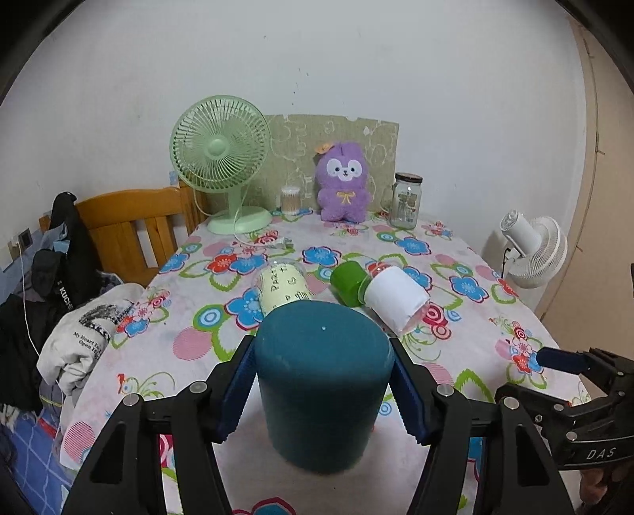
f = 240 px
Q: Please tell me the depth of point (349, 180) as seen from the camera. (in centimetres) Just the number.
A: 57.6
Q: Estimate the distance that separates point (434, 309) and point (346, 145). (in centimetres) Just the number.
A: 48.2
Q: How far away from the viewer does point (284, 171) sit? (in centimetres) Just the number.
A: 64.1
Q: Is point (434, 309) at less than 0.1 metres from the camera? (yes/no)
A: no
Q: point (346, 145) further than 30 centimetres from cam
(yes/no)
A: yes
